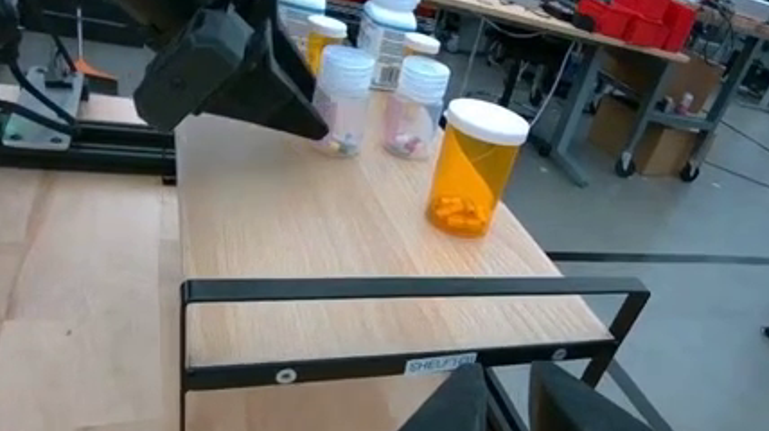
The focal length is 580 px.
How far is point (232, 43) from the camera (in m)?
0.261
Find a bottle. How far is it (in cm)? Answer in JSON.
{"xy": [423, 78], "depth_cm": 37.2}
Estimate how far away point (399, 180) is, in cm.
37.0
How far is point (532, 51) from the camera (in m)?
2.963
